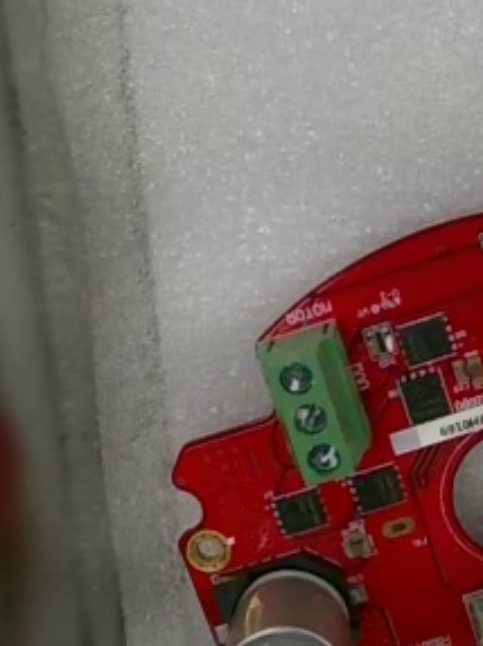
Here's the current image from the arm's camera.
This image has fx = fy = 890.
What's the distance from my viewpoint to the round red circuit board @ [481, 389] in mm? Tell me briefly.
Approximately 112 millimetres.
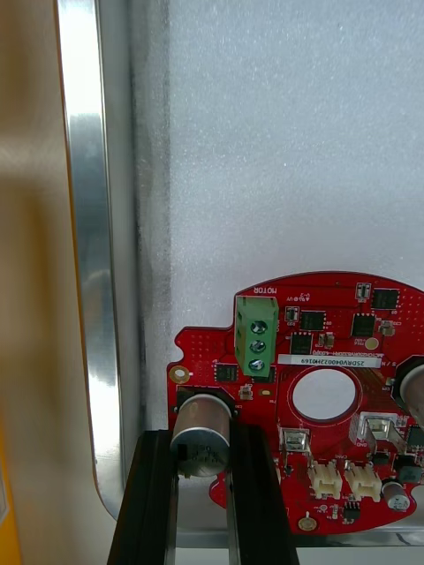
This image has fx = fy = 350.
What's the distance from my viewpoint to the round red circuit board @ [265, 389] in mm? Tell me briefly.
Approximately 122 millimetres.
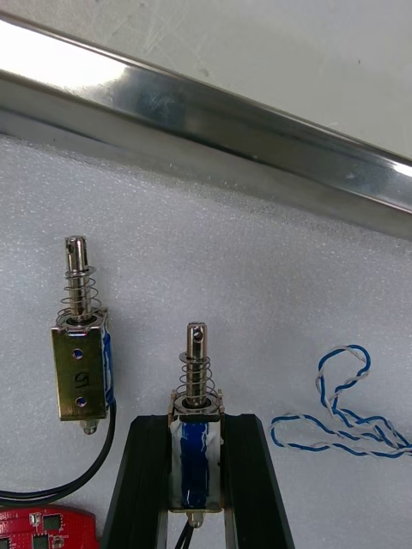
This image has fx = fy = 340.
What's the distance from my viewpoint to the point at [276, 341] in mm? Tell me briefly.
Approximately 119 millimetres.
